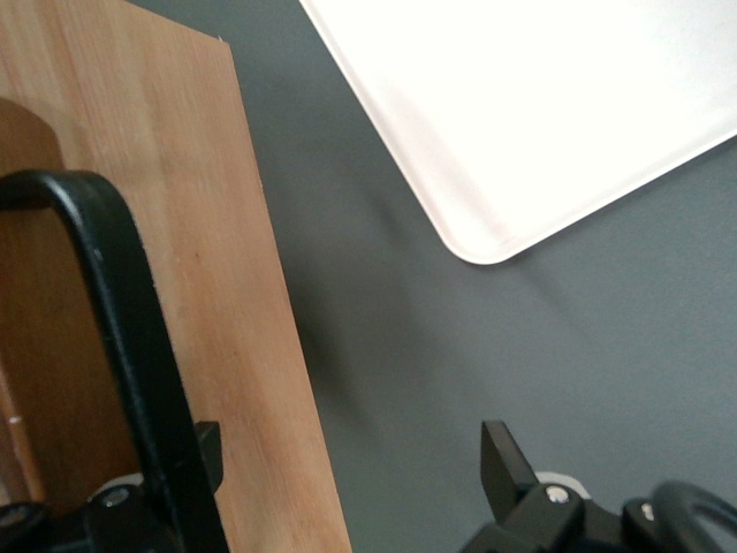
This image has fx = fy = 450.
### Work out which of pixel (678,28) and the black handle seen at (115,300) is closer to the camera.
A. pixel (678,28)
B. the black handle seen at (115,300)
B.

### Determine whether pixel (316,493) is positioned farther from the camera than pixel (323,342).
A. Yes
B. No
B.

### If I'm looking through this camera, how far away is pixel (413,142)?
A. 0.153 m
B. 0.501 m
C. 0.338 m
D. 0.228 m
C.

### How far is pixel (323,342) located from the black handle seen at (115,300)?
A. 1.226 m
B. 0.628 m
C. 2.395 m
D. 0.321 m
D.

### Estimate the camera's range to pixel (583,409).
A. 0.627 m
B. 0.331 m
B.

